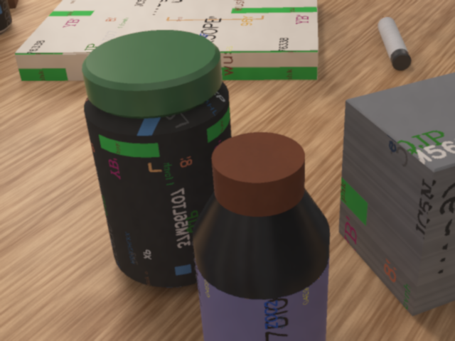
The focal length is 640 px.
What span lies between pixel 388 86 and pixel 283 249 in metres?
0.282

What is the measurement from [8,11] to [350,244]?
41.4 centimetres

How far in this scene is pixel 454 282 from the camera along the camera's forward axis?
276 millimetres

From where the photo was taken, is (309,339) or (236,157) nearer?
(236,157)

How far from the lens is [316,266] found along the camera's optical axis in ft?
0.695

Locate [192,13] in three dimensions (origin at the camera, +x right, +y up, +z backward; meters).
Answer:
(-0.029, 0.130, -0.534)

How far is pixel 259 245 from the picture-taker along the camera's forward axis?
0.668 ft

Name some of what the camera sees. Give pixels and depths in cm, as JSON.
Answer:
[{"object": "book", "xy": [229, 24], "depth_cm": 50.8}, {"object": "bottle", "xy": [261, 245], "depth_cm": 20.4}]

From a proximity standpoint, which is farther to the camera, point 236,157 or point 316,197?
point 316,197

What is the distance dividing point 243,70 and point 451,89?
0.687 feet

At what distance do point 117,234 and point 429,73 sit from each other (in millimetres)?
285

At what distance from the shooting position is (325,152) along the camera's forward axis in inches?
15.33

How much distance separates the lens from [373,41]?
52.1 centimetres

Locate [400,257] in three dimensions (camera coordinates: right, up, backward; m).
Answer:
(0.073, -0.037, -0.274)

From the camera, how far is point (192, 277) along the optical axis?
29.1 cm

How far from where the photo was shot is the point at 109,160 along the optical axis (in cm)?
26.2

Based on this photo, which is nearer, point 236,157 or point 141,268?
point 236,157

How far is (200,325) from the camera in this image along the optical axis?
281mm
